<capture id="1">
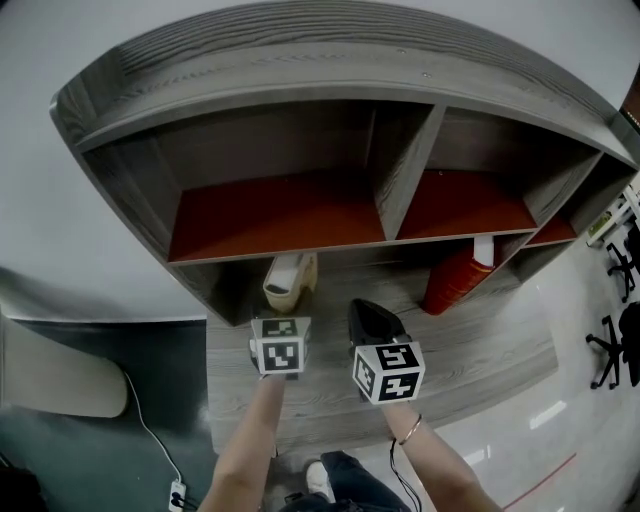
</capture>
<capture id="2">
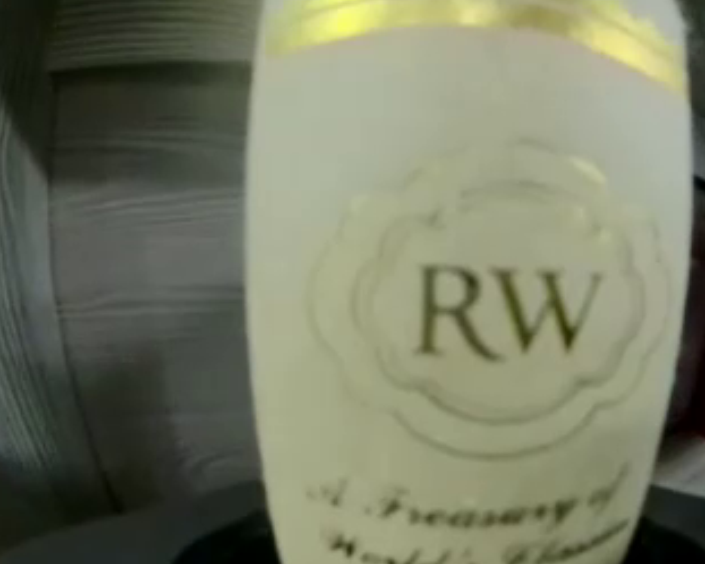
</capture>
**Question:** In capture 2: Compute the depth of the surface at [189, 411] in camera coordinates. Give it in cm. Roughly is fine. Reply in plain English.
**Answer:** The camera is 18 centimeters from the surface at [189, 411].

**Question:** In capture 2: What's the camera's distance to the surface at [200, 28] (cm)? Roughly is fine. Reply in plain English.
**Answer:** The surface at [200, 28] sits about 13 centimeters away.

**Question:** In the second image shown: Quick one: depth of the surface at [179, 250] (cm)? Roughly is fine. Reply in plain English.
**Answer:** Roughly 16 centimeters.

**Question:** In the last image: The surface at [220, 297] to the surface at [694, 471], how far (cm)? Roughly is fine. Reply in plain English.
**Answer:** Roughly 42 centimeters in a straight line.

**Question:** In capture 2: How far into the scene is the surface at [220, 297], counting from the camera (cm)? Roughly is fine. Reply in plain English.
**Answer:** Approximately 17 centimeters.

